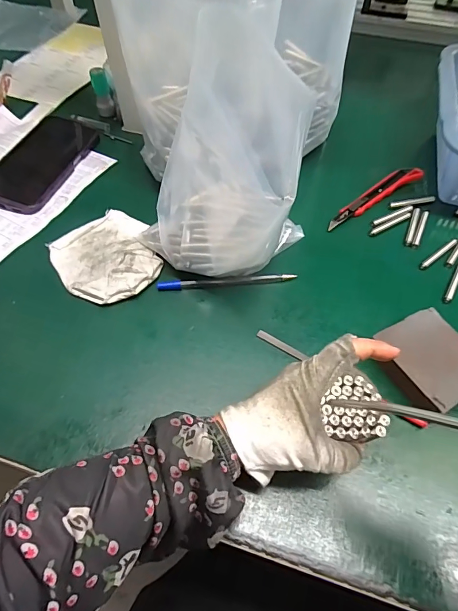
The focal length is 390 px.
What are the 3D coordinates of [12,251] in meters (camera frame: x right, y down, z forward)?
(-0.238, -0.060, 0.433)

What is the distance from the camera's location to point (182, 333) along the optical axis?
1.241 feet

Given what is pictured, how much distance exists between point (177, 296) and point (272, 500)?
0.208 m

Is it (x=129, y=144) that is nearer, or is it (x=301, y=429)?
(x=301, y=429)

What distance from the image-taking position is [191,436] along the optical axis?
25.7 cm

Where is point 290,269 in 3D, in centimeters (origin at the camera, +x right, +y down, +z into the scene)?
(6.5, -3.9, 41.9)

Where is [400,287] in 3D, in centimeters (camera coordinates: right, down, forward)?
(17.9, -1.9, 41.0)

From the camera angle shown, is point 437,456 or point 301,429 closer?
point 301,429

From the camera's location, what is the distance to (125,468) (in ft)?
0.808

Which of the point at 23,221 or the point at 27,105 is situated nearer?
the point at 23,221

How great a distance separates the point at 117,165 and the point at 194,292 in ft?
0.751

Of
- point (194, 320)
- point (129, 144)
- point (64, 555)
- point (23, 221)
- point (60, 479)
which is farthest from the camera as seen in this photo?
point (129, 144)

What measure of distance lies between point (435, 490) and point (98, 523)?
24.5cm

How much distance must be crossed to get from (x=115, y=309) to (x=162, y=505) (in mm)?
206

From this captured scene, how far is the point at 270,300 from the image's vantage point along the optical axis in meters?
0.399

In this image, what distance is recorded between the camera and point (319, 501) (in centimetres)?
29.5

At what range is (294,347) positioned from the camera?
1.197 feet

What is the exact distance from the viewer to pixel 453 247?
43.4 centimetres

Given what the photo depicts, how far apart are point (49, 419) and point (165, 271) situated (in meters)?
0.178

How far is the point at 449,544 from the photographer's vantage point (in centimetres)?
27.9

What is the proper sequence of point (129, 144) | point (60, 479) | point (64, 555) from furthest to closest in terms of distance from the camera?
1. point (129, 144)
2. point (60, 479)
3. point (64, 555)

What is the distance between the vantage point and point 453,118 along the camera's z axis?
1.353ft

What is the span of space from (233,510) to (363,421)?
106 mm
